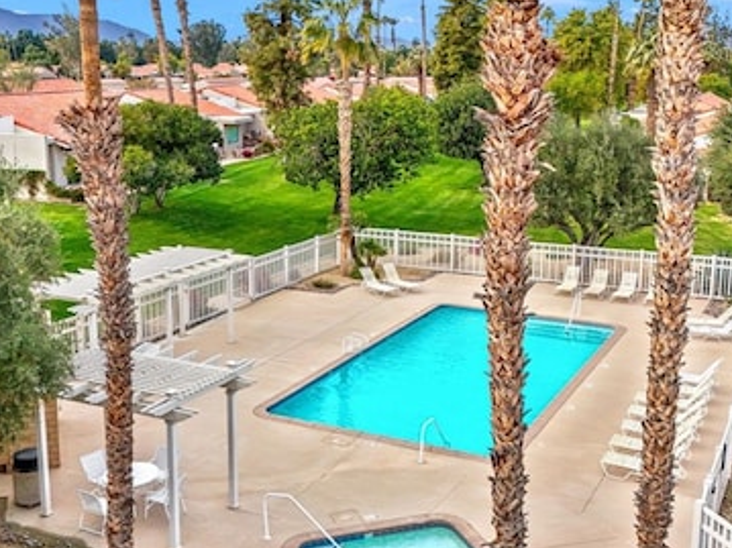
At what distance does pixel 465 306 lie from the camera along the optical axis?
23.8 metres

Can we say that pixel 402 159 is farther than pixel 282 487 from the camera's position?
Yes

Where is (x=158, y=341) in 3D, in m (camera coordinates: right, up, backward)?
(-4.41, -1.42, -19.58)

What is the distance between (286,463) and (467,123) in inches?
1066

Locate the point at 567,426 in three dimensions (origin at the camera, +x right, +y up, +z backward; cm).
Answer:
(340, -258, -1581)

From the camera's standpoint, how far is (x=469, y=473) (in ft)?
45.5

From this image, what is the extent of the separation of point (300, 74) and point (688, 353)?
25.2 metres

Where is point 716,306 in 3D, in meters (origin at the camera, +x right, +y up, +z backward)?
(8.63, -0.80, -23.23)

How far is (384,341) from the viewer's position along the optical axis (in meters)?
21.0

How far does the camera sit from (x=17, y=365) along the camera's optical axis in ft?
30.3

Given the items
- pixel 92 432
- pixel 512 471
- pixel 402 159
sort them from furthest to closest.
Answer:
1. pixel 402 159
2. pixel 92 432
3. pixel 512 471

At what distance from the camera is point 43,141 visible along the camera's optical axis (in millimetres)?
37920

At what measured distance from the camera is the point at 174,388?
11668 millimetres

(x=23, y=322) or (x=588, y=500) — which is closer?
(x=23, y=322)

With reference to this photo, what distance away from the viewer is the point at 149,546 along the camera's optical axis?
11361 mm

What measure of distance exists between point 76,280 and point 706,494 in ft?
36.0

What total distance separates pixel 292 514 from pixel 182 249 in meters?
9.63

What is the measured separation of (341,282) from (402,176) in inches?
270

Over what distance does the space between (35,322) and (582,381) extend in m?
11.4

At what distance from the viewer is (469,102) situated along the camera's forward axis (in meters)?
39.0

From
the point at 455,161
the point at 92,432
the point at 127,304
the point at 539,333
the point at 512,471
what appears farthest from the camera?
the point at 455,161

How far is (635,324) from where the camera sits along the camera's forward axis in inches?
869

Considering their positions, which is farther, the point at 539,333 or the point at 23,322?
the point at 539,333
